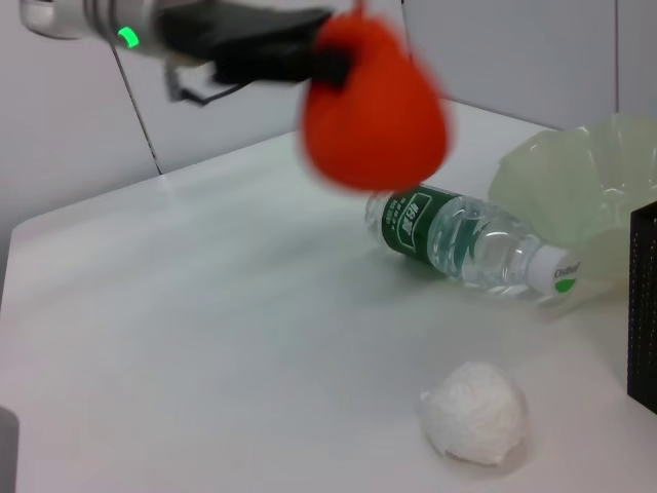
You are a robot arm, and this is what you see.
(1) Hmm, which would you say is smaller in real life, the white cap at (552, 269) or the bottle?
Solution: white cap
(2) Give the horizontal direction the white cap at (552, 269) has to move in to be centred in the image.
Solution: left
(3) Would moving the bottle left or right bring it to the horizontal centre of the image?
Solution: left
